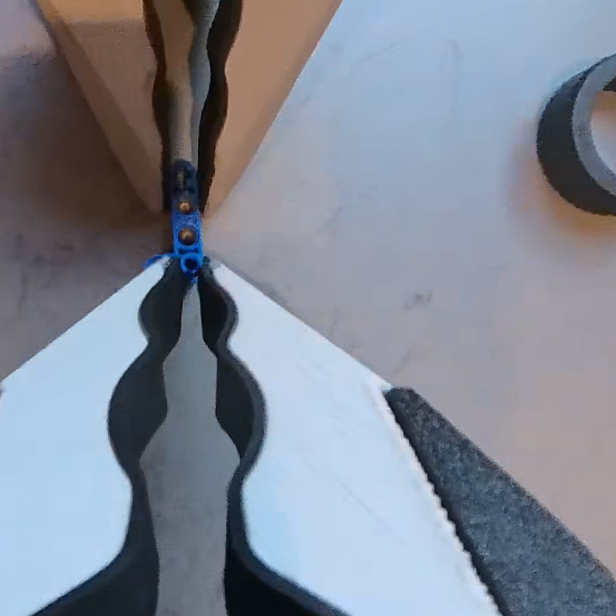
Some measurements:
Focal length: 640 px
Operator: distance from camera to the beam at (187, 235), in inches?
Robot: 6.6 inches.
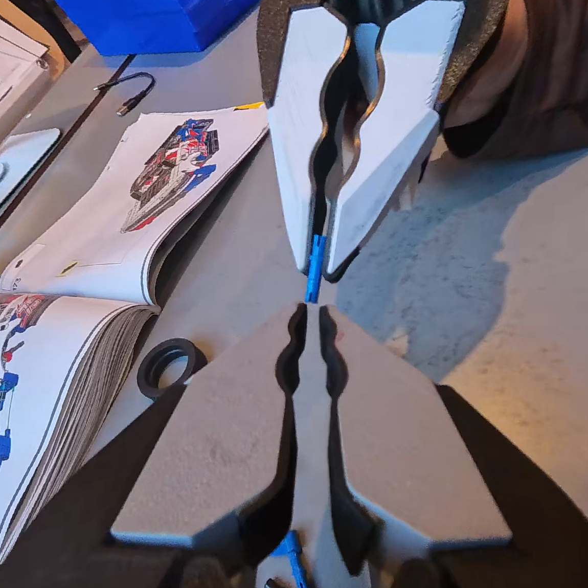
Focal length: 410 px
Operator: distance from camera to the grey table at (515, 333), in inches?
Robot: 8.0 inches.
